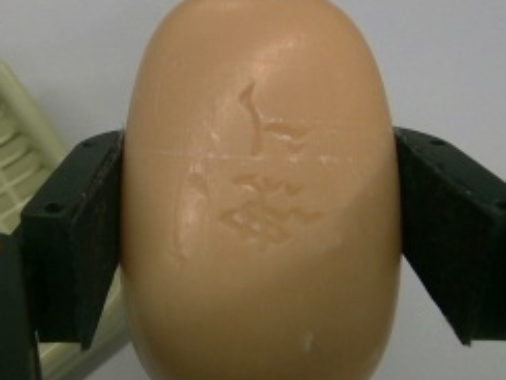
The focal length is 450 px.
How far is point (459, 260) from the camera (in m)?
0.072
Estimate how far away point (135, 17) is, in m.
0.229
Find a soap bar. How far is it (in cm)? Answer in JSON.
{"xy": [262, 214], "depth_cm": 7.5}
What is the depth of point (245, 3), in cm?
8.8
